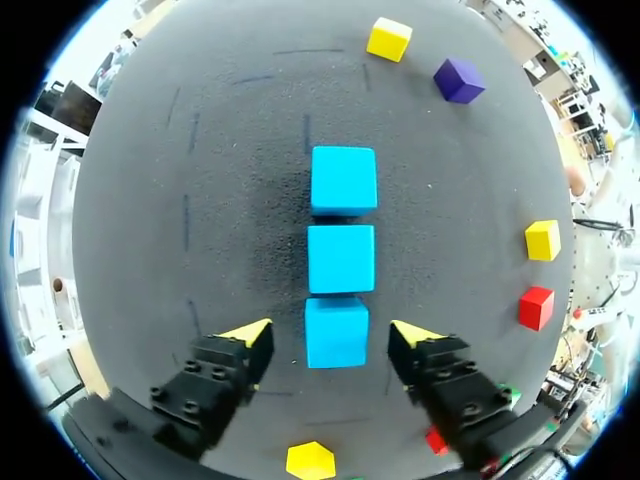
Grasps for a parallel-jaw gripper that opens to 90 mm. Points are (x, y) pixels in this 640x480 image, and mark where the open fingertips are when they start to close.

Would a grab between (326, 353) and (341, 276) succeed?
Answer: No

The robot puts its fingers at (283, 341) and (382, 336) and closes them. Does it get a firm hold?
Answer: Yes

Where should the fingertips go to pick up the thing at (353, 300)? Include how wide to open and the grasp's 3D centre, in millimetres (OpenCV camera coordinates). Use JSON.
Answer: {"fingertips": [[288, 324], [377, 321]], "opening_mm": 52, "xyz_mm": [2, 46, 115]}

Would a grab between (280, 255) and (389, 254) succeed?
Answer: Yes

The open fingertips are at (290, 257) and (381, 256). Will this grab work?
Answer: Yes

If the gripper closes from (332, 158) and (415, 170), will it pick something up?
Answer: No

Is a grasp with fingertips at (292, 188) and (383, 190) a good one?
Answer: Yes

